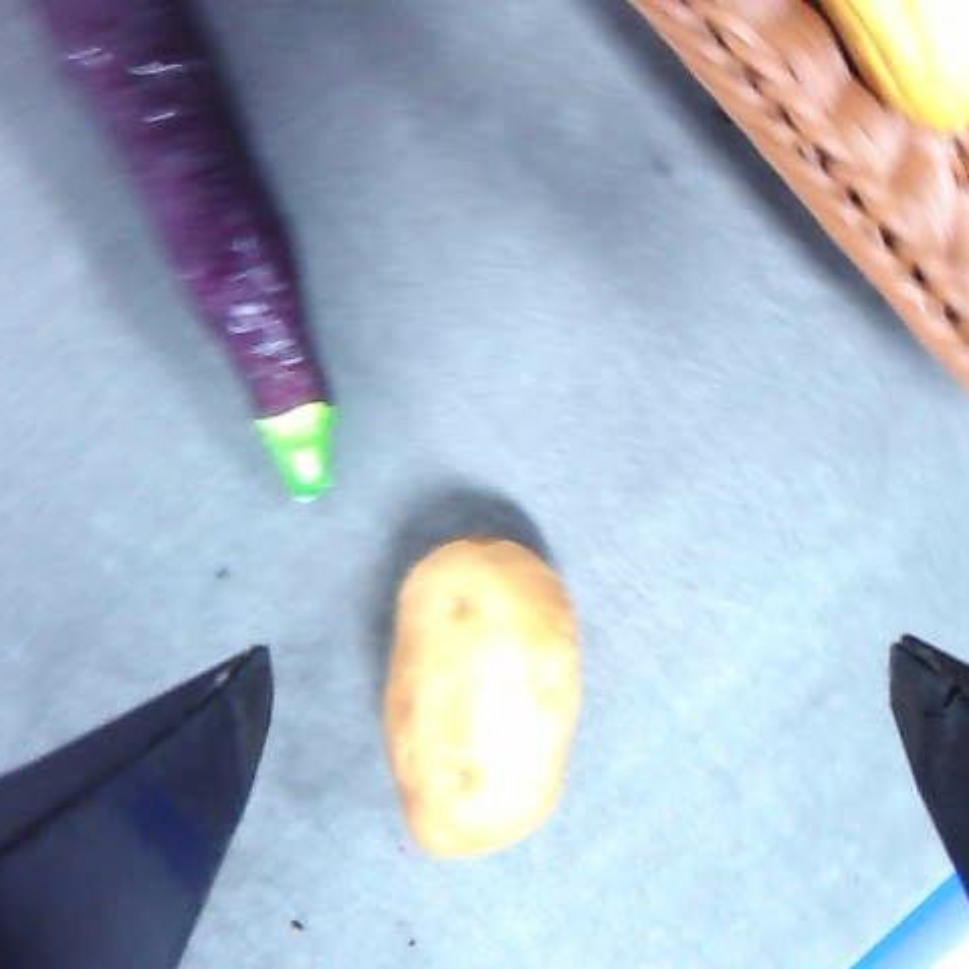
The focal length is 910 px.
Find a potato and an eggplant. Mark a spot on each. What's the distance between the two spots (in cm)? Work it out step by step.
Potato: pixel (485, 681), depth ≈ 26.4 cm
Eggplant: pixel (140, 59), depth ≈ 25.4 cm
Difference across the image ≈ 19.8 cm
Depth difference = 26.4 − 25.4 = 1.0 cm
Total distance = √(difference across the image² + depth difference²) = √(19.8² + 1.0²) = 19.8 cm
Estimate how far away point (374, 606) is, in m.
0.32
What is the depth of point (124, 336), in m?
0.30
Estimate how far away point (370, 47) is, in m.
0.30
